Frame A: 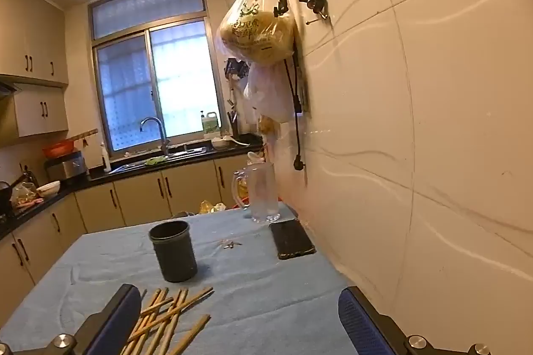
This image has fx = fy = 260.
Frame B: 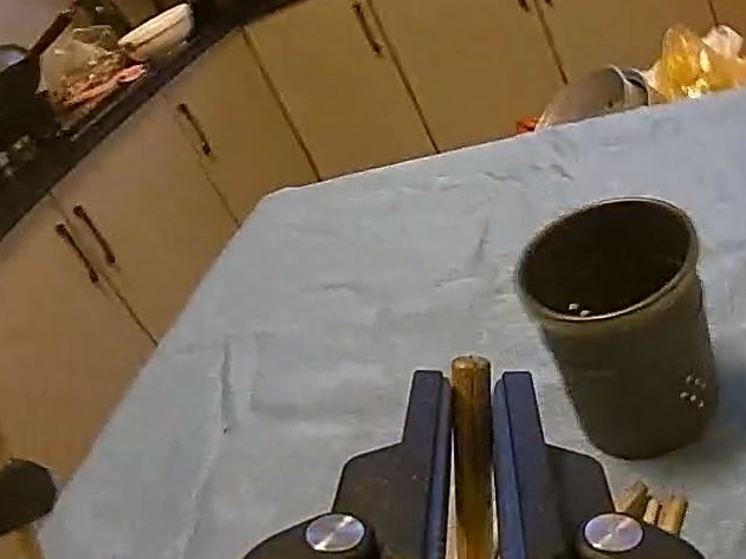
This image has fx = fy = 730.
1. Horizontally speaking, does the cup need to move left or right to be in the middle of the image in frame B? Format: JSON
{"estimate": "left"}
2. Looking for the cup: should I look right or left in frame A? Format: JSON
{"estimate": "left"}
